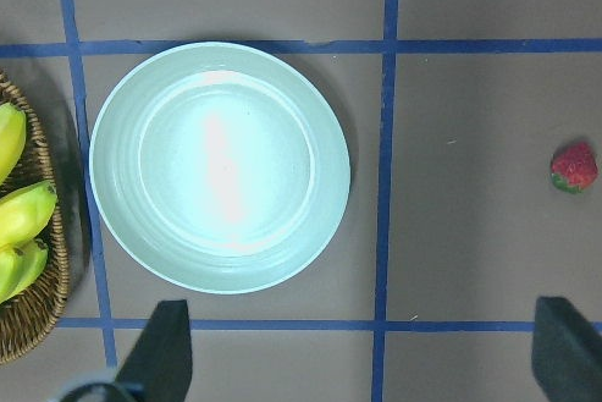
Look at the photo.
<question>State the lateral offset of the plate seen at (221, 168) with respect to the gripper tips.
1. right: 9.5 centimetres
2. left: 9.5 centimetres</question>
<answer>2.</answer>
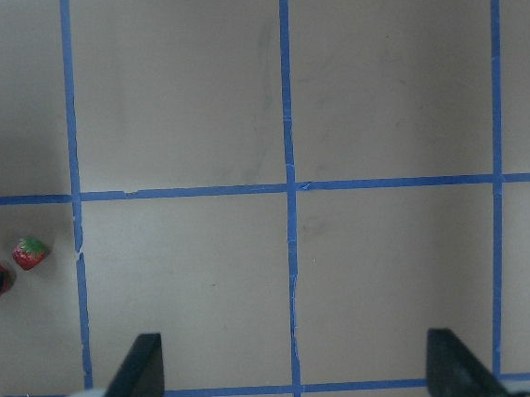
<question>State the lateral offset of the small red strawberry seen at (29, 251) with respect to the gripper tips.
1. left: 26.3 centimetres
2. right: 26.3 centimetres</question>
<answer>1.</answer>
